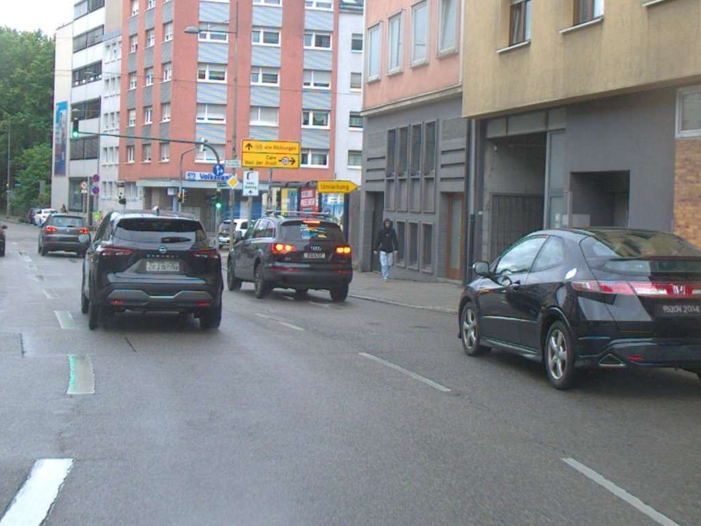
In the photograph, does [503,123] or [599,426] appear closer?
[599,426]

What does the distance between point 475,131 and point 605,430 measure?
20.0 m

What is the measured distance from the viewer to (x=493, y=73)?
25.8 m

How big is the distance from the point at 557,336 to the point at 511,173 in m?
17.7

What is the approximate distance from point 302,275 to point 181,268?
7.94 meters

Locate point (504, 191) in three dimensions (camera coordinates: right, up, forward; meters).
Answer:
(3.88, 1.71, 28.06)

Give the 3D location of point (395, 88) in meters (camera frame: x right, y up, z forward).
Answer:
(1.41, 5.14, 34.28)

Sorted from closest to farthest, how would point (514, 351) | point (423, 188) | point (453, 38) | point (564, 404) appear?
point (564, 404) < point (514, 351) < point (453, 38) < point (423, 188)

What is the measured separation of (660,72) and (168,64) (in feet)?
209

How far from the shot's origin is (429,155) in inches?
1244

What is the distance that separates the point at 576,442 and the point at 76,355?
6.44 metres

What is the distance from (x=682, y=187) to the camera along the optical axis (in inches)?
746

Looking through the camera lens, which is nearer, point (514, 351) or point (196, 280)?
point (514, 351)

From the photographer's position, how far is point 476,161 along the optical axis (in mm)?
27871

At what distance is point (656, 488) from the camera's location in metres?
6.61

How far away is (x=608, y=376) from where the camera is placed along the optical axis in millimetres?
9866

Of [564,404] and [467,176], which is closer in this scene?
[564,404]

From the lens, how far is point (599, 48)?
20.8 metres

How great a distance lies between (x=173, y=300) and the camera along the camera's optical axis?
14.3m

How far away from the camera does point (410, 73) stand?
32874mm

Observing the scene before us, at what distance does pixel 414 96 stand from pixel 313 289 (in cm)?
1142

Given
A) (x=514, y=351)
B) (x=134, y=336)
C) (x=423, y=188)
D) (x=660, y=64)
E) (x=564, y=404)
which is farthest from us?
(x=423, y=188)

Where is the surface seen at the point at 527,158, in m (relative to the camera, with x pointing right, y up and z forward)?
(4.47, 2.53, 28.13)
